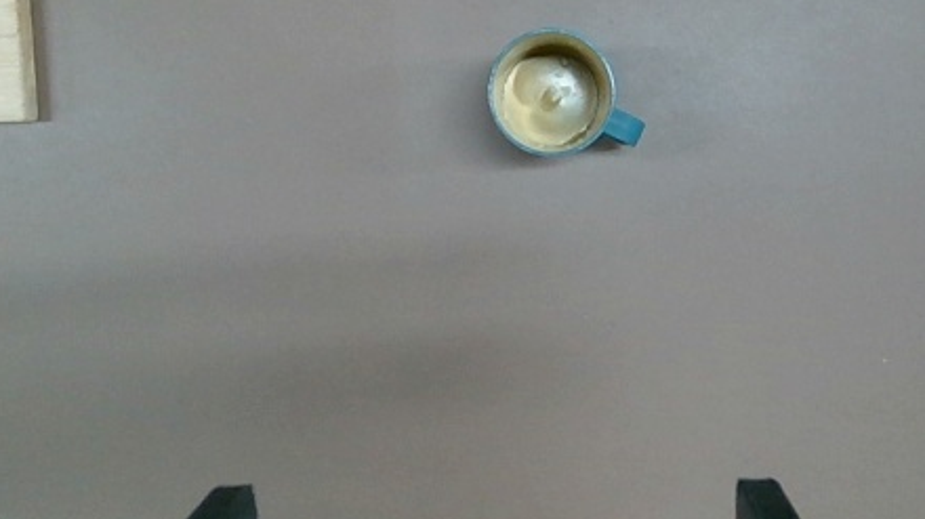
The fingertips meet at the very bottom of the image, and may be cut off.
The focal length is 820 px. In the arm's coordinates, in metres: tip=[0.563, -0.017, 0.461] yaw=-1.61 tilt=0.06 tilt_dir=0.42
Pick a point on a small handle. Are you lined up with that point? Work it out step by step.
Small handle: at (623, 129)
Spot straight below the gripper: (549, 243)
Gap right in the image ≈ 0.054 m
Gap up in the image ≈ 0.085 m
Image right, in the arm's axes = (cos(yaw), sin(yaw)) = (cos(-1.61), sin(-1.61)) = (-0.039, -0.999)
Image up, in the arm's axes = (-sin(yaw), cos(yaw)) = (0.999, -0.039)
Move = gap right × image right + gap up × image up = 0.054 × (-0.039, -0.999) + 0.085 × (0.999, -0.039) = (0.083, -0.057) m
Target = tip + move = (0.563, -0.017) + (0.083, -0.057) = (0.646, -0.074) m
Length of the move = √(0.083² + (-0.057)²) = 0.101 m
Lined up (within 0.02 m)? 0.101 ≥ 0.02, so no
